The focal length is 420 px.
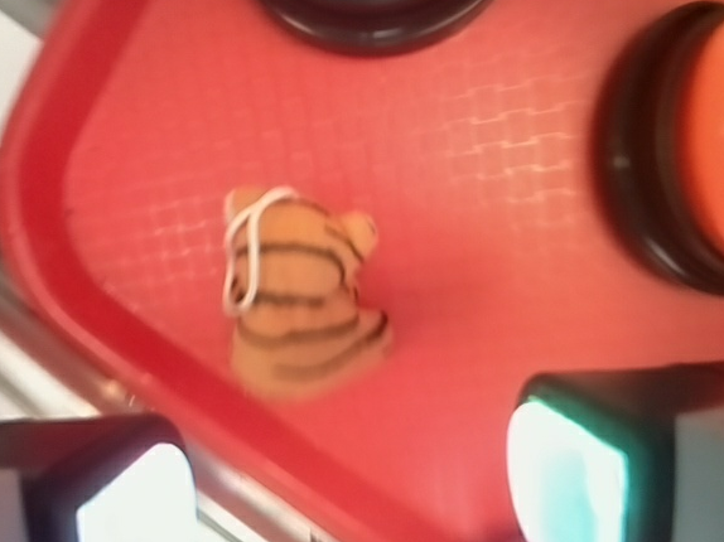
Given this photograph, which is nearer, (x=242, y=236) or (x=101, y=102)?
(x=242, y=236)

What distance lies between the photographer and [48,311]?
0.127 metres

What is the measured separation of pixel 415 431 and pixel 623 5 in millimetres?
152

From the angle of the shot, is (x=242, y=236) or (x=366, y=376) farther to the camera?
(x=366, y=376)

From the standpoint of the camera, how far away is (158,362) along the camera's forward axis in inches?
5.32

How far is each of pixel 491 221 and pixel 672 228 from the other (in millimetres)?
49

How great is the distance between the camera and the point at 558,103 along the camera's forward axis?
0.127 metres

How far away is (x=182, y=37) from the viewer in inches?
5.12

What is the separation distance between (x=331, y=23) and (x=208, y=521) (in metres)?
0.162

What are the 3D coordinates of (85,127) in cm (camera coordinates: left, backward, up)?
(9.3, -13.4, 4.9)

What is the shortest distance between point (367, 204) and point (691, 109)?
3.51 inches

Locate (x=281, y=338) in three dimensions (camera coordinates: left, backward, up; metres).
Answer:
(0.020, -0.103, -0.017)

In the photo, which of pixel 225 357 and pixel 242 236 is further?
pixel 225 357

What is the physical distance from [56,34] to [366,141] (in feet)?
0.325

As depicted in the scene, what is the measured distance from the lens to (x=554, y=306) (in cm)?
13.4

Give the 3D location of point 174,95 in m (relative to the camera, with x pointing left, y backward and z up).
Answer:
(0.061, -0.132, 0.057)

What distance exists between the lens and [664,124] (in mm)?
104

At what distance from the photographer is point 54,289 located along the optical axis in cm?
12.9

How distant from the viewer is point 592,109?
127mm

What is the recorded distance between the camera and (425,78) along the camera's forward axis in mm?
128

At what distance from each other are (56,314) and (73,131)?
6.1 cm
